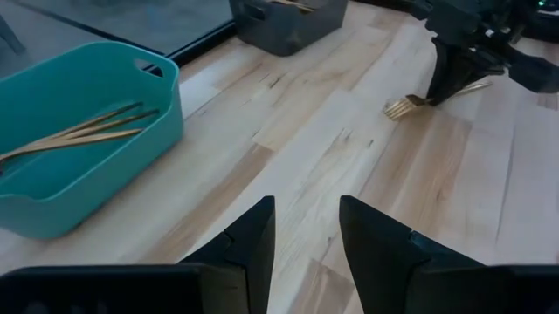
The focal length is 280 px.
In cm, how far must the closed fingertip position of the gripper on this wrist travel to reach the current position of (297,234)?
14.8

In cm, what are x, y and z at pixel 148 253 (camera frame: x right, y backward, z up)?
(-11.3, -23.9, -8.0)

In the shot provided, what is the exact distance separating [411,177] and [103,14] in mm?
3156

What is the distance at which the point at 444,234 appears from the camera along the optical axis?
0.249 m

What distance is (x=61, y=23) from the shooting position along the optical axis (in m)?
2.434

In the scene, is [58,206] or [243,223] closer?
[243,223]

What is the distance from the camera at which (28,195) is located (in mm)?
274

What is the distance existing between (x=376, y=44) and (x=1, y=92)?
499mm

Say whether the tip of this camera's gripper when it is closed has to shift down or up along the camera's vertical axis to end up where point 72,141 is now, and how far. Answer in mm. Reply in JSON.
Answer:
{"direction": "up", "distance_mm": 36}

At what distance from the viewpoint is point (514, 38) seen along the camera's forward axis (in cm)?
28.5

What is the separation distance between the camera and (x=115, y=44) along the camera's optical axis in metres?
0.317

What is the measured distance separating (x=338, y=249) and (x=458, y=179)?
153mm

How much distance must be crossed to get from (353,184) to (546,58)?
1.404 feet

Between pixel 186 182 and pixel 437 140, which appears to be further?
pixel 437 140

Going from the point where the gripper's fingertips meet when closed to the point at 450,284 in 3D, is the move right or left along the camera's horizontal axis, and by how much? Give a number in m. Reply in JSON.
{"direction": "right", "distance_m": 0.018}

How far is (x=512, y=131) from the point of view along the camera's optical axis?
13.26 inches

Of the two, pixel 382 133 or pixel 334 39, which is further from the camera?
pixel 334 39

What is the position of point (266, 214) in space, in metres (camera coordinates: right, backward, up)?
(-0.005, -0.087, -0.017)

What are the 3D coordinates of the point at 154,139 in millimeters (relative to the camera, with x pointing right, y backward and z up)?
(-128, -283, 21)

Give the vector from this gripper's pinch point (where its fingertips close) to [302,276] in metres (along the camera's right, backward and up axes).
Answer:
(0.006, -0.116, -0.075)

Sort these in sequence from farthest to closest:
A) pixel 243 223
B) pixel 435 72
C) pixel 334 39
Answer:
pixel 334 39
pixel 435 72
pixel 243 223

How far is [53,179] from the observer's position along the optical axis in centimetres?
28.7

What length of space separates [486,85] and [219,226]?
16.19 inches

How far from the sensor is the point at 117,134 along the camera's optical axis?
0.289 m

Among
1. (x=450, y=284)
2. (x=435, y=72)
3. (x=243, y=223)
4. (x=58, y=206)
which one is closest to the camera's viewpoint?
(x=450, y=284)

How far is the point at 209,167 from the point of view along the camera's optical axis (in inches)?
11.83

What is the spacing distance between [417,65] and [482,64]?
6.00 inches
